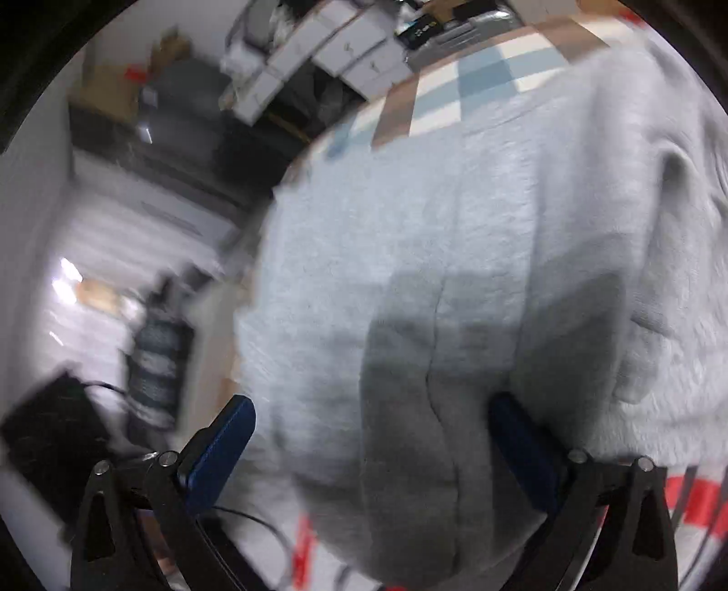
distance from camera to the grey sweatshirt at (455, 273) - 5.9 inches.
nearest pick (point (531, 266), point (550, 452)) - Point (550, 452).
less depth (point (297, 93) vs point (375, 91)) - Point (375, 91).
